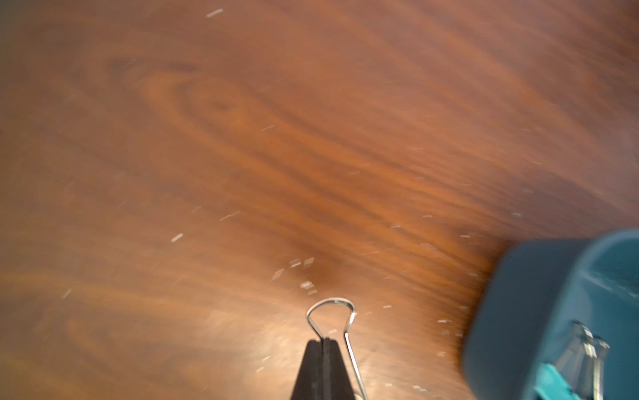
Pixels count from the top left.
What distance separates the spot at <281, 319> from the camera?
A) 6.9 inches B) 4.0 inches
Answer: A
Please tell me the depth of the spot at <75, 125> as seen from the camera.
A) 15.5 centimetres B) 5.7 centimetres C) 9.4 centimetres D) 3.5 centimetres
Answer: A
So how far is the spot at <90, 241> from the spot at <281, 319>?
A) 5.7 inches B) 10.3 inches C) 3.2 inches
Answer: A
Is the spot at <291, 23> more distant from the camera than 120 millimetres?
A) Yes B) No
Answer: A
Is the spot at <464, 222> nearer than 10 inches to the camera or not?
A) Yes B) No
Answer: A
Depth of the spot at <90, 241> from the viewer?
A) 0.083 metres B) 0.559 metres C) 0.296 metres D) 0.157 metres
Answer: D
